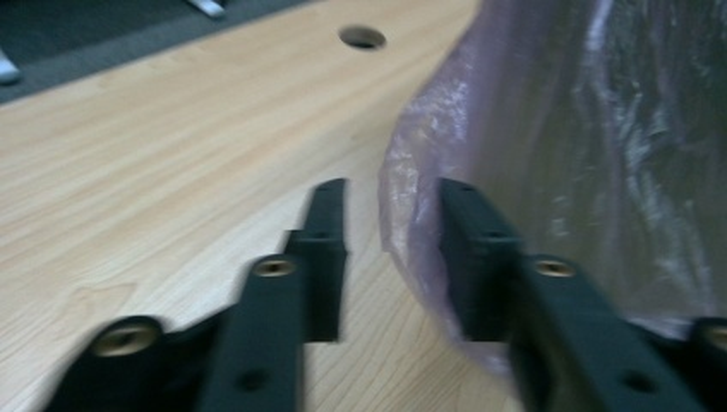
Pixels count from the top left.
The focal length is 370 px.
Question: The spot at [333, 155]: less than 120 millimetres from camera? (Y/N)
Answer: N

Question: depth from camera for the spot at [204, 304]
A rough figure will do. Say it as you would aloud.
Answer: one hundred ninety-three millimetres

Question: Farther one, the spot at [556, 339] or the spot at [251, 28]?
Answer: the spot at [251, 28]

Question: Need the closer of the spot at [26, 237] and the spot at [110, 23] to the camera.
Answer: the spot at [26, 237]

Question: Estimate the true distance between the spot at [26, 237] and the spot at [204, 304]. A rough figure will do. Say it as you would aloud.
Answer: one hundred seven millimetres

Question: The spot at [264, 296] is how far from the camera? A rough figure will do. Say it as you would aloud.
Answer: sixty-five millimetres

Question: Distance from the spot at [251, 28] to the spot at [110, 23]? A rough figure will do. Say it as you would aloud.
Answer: one thousand five hundred two millimetres

